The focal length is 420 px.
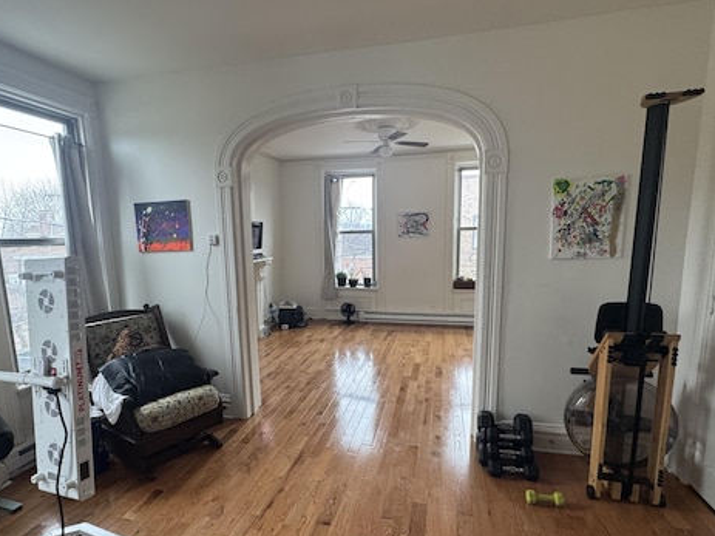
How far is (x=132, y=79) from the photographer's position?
3.35m

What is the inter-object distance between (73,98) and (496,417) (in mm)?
3898

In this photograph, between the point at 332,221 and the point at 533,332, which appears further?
the point at 332,221

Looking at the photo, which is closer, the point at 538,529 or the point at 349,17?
the point at 538,529

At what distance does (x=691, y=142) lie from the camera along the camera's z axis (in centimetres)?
267

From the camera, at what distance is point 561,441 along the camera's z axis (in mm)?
2934

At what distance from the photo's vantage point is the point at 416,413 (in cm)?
352

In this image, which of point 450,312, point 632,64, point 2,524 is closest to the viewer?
point 2,524

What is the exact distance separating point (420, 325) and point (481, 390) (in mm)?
3914

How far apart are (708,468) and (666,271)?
113cm

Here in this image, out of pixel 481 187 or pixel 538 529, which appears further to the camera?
pixel 481 187

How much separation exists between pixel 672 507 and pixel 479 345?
4.32ft

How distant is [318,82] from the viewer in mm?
3070

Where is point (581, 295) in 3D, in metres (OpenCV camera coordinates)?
(1.42, 0.20, 2.84)

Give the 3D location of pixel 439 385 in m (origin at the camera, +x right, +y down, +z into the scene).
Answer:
(0.80, 1.18, 4.19)

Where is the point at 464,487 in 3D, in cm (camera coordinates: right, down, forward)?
(63, 132, 248)

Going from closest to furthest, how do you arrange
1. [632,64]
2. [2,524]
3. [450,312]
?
[2,524] < [632,64] < [450,312]

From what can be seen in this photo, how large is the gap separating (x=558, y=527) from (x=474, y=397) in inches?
38.6

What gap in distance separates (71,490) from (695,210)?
358 cm

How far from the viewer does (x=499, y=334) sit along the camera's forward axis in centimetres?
293

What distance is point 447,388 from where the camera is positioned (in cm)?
410

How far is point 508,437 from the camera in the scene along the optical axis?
109 inches

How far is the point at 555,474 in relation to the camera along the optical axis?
2.66 m
